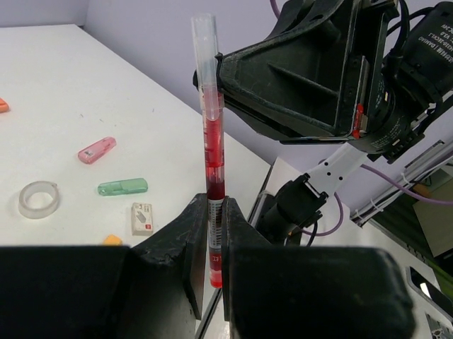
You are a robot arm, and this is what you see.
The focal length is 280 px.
The green marker at x=131, y=186 appears at a camera distance of 19.0 in.
The breadth of the white eraser is about 1.2 in.
Along the camera's viewing axis, the orange marker at x=3, y=106 is 18.3 in out.
